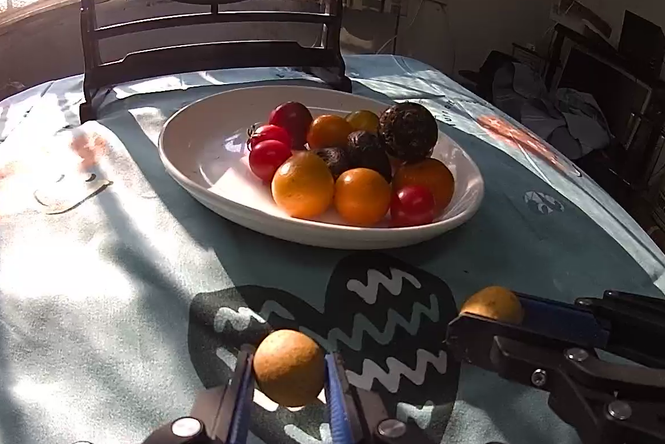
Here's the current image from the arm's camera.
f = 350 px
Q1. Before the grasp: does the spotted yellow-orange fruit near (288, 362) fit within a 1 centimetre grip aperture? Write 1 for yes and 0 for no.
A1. 0

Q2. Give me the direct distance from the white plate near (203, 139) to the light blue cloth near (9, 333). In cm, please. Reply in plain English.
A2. That's roughly 21.3 centimetres.

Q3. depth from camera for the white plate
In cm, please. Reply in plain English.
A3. About 27.9 centimetres.

